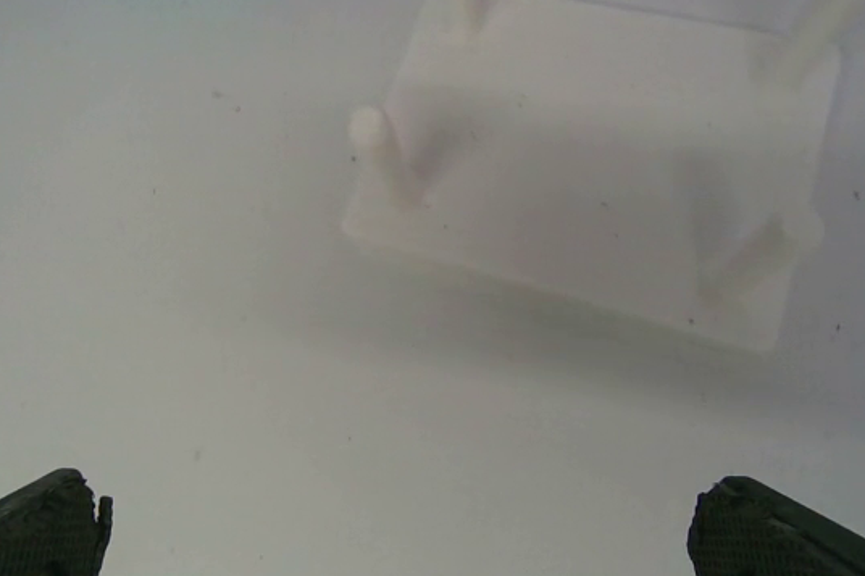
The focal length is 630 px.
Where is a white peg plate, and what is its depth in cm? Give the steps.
Location: (614, 191)
Endpoints: (403, 57), (819, 152)
Apparent size = sqrt((819 - 403)^2 + (152 - 57)^2) = 427 px
Physical size: about 16.9 cm
Distance from the camera = focal length * physical size / apparent size = 630 * 16.9 / 427 = 24.9 cm
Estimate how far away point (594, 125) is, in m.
0.25
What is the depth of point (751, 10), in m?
0.26
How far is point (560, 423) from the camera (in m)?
0.23
